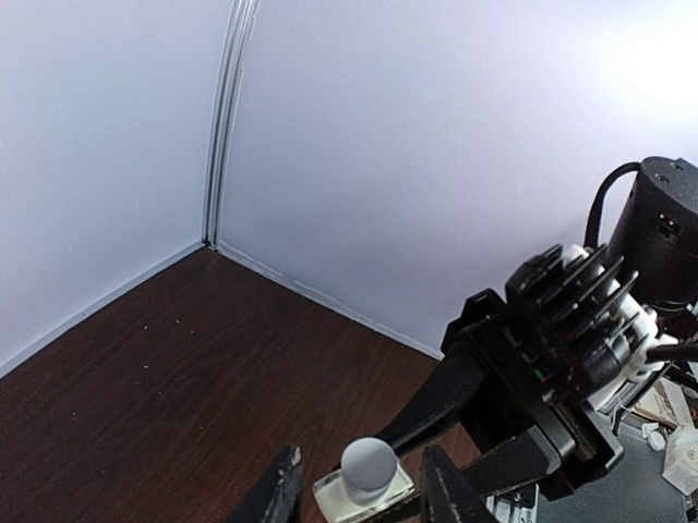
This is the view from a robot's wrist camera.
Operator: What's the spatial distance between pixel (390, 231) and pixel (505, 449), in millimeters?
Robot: Straight line: 569 millimeters.
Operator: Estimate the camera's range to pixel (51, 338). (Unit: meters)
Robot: Close to 0.452 meters.
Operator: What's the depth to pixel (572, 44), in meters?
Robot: 0.421 meters or so.
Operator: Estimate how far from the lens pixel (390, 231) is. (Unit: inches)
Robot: I'd estimate 26.3 inches.
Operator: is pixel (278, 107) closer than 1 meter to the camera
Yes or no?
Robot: yes
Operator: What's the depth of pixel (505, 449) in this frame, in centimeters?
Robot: About 11.6 centimeters from the camera.
